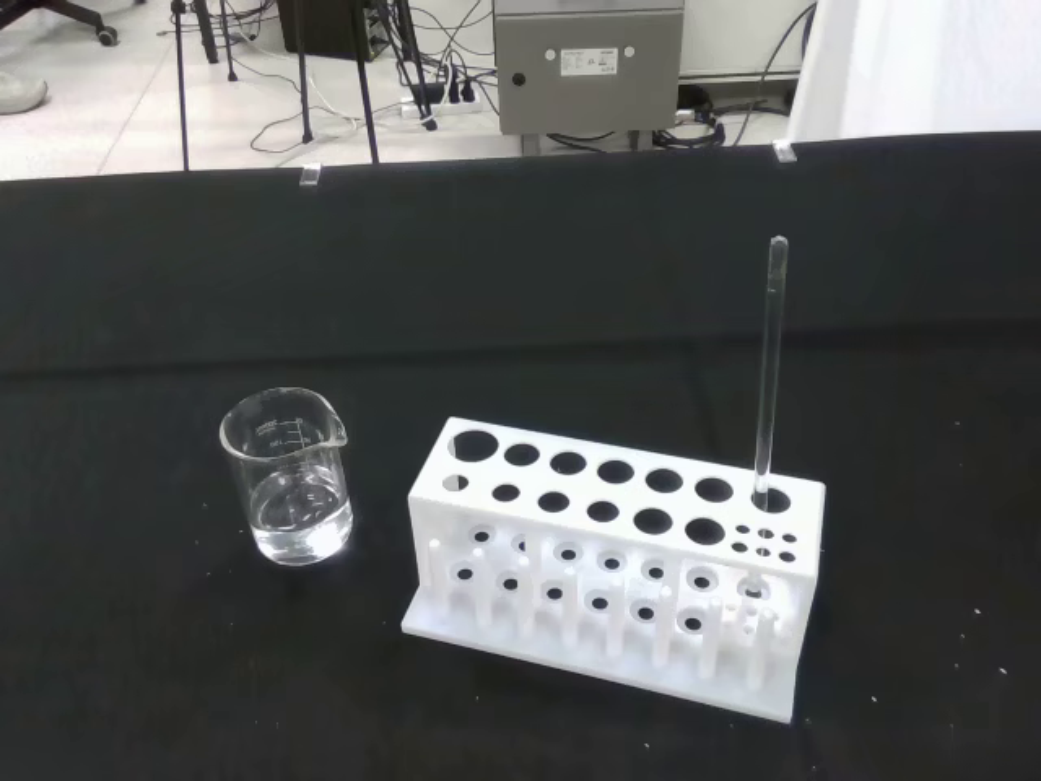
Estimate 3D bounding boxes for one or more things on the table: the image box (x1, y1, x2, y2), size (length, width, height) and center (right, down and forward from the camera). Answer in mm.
1. glass beaker: [220, 387, 353, 566], [68, 68, 96], [-144, 58, 636] mm

